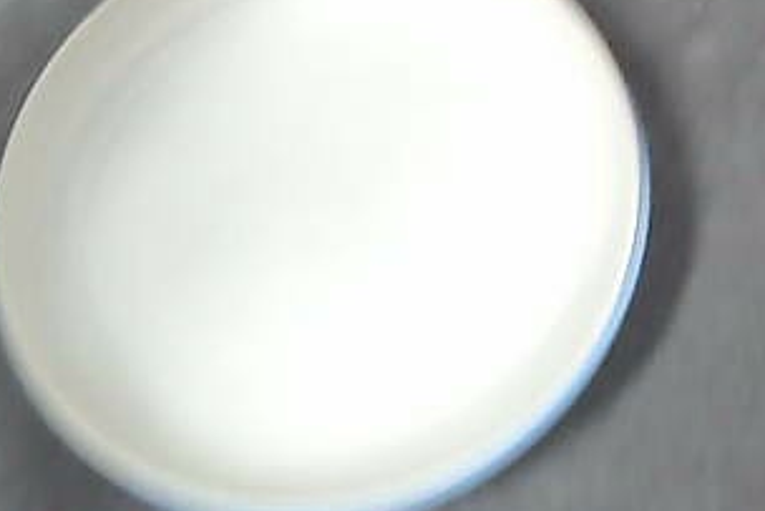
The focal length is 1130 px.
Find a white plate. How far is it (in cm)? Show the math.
Location: (320, 202)
Endpoints: (38, 406), (595, 35)
Span in the image = √((595 − 38)² + (406 − 35)²) = 669 px
True span ≈ 20.3 cm
Distance from the camera = focal length × true span ÷ span in the image = 1130 × 20.3 ÷ 669 = 34.3 cm
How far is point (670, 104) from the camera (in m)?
0.354
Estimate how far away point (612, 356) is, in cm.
33.1
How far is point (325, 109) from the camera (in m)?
0.382
